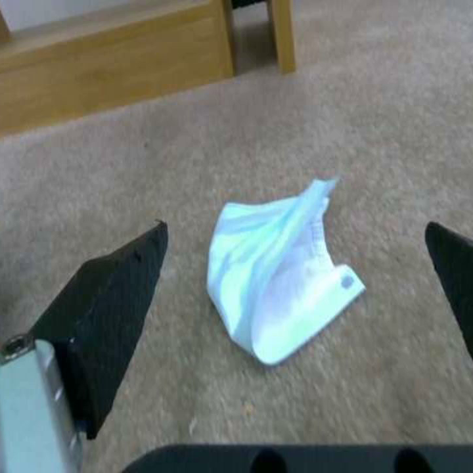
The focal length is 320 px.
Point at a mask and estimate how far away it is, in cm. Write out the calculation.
Location: (279, 269)
Edges: (208, 294), (333, 262)
Apparent size = sqrt((333 - 208)^2 + (294 - 262)^2) = 129 px
Physical size ≈ 8.5 cm
Depth = focal length * physical size / apparent size = 320 * 8.5 / 129 = 21.1 cm
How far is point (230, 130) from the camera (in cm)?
40.1
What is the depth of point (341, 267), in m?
0.210
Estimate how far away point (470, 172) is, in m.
0.264
